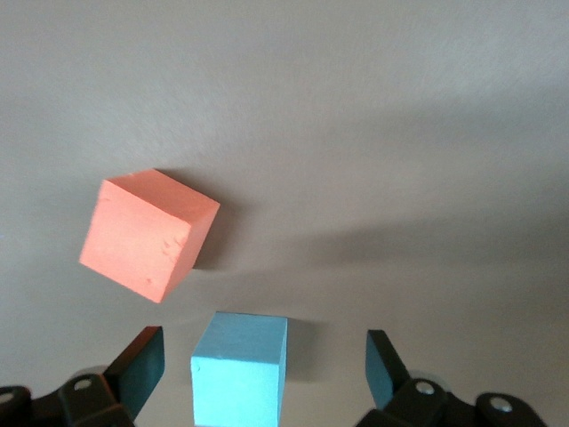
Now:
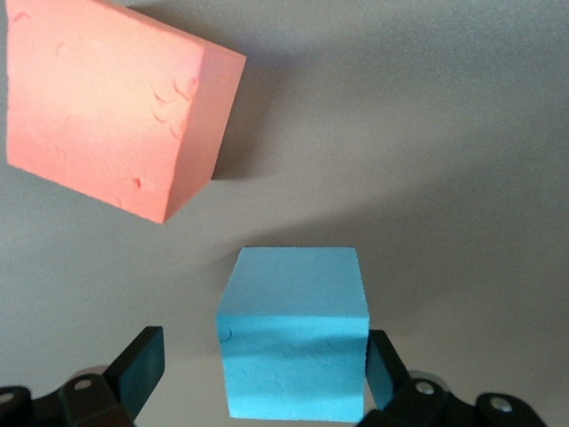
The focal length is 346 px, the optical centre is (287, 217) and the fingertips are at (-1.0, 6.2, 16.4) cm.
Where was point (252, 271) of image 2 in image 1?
[218, 330]
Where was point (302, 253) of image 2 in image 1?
[252, 319]
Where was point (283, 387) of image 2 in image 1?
[228, 406]
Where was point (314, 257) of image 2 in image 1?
[259, 323]
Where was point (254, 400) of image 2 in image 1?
[210, 414]
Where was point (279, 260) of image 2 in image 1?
[236, 323]
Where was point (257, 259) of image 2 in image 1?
[223, 321]
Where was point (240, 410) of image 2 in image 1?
[201, 420]
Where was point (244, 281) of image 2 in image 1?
[211, 336]
